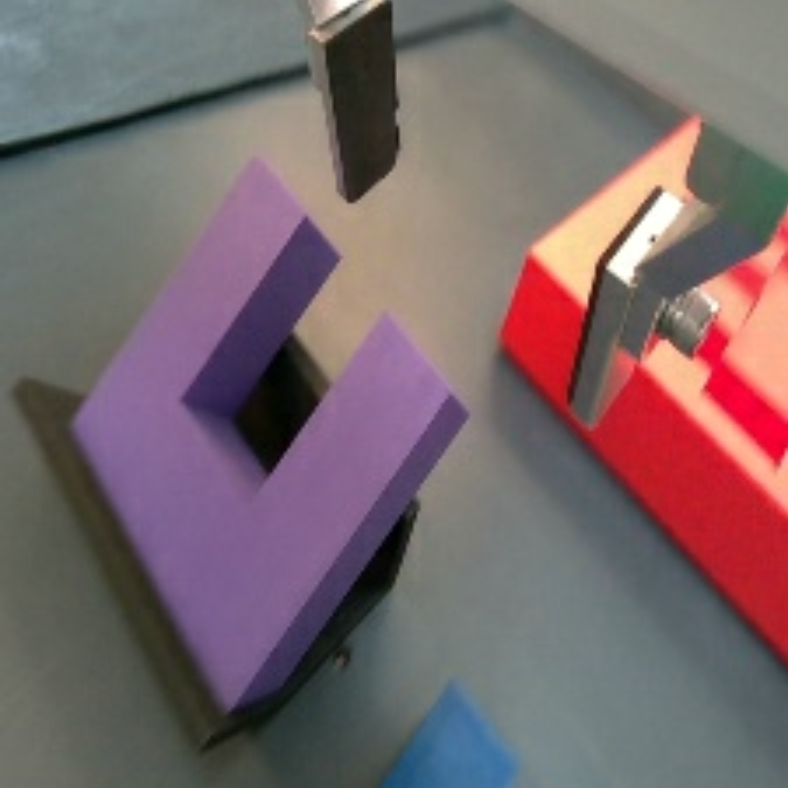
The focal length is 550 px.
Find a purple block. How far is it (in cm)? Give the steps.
Pixel: (246, 565)
Edges: (120, 351), (385, 534)
Size in pixels = sqrt((385 - 120)^2 + (534 - 351)^2) = 322 px
Actual size ≈ 10.6 cm
Depth = focal length * actual size / size in pixels = 550 * 10.6 / 322 = 18.1 cm
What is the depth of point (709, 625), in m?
0.256
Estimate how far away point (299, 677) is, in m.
0.193
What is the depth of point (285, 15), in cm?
38.6
